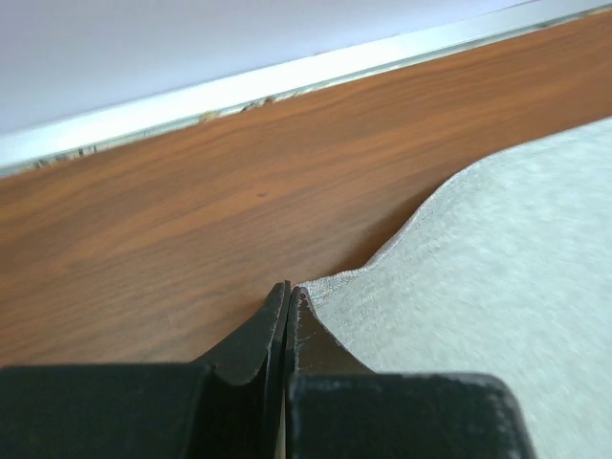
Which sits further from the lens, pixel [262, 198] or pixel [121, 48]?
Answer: Pixel [262, 198], I'd say.
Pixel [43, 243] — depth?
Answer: Depth: 8.2 in.
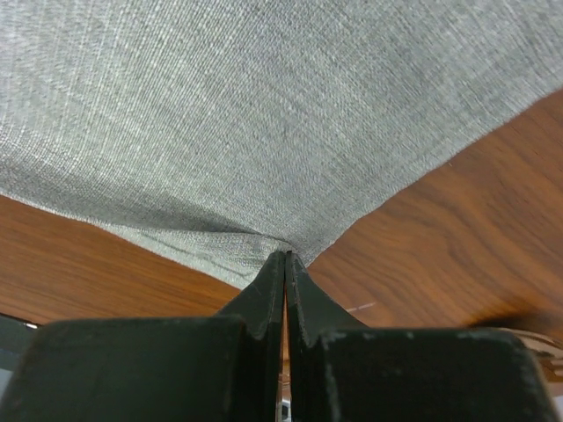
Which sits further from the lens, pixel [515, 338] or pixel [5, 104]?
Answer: Pixel [5, 104], I'd say.
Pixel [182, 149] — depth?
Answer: Depth: 4.9 in.
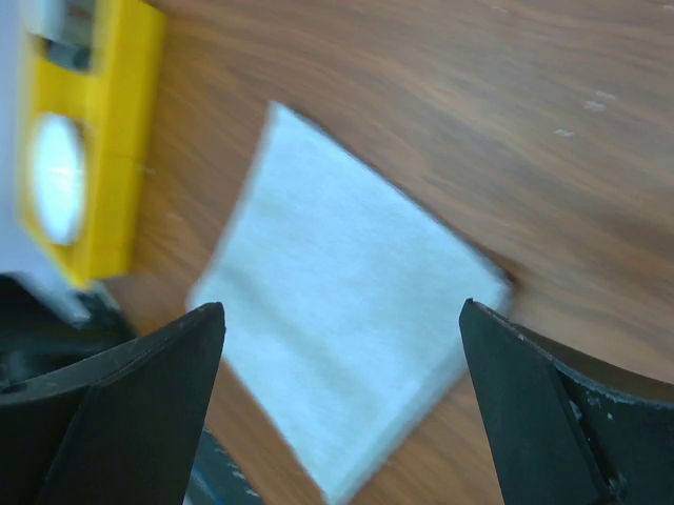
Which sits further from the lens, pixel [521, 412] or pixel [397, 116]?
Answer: Pixel [397, 116], I'd say.
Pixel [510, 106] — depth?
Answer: Depth: 9.9 in.
